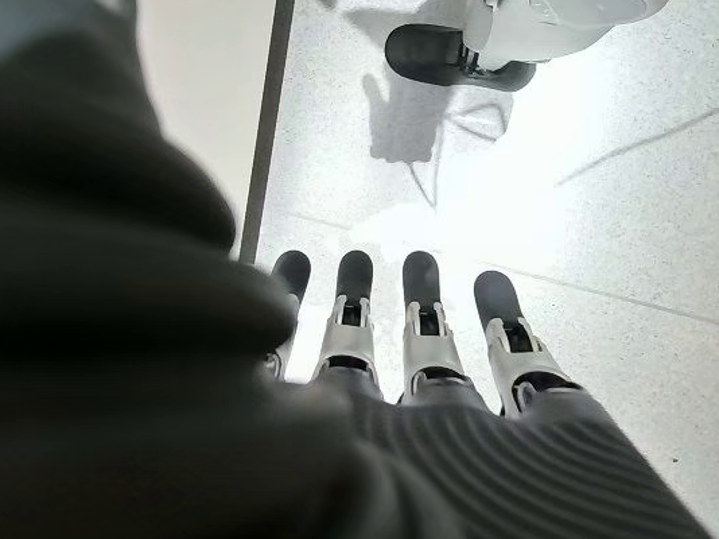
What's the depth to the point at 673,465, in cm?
Roughly 54.8 cm.
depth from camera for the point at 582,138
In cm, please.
Roughly 50.1 cm.
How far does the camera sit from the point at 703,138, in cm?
Roughly 47.4 cm.
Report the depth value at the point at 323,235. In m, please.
Roughly 0.582 m.
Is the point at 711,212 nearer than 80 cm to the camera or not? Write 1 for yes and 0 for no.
1
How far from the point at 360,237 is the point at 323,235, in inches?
Roughly 2.1 in.
